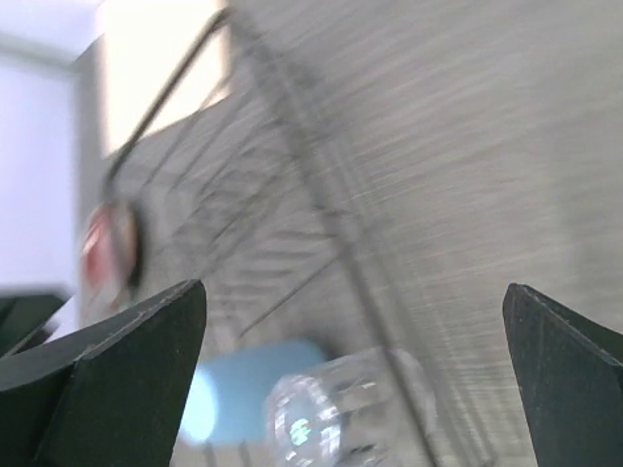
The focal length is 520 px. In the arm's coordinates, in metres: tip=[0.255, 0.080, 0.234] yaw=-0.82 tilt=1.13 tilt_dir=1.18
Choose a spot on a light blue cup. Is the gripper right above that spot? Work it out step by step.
Light blue cup: pixel (232, 385)
Where the gripper would land: (596, 281)
Offset right in the image ≈ -0.212 m
Offset up in the image ≈ -0.075 m
Image right, in the arm's axes = (cos(yaw), sin(yaw)) = (cos(-0.82), sin(-0.82)) = (0.682, -0.731)
Image up, in the arm's axes = (-sin(yaw), cos(yaw)) = (0.731, 0.682)
Move = offset right * image right + offset up * image up = -0.212 * (0.682, -0.731) + (-0.075) * (0.731, 0.682) = (-0.199, 0.104) m
Goal = tip + move = (0.255, 0.080) + (-0.199, 0.104) = (0.056, 0.184) m
Length of the move = sqrt((-0.199)^2 + 0.104^2) = 0.225 m
Lined up (within 0.02 m)? 0.225 >= 0.02, so no
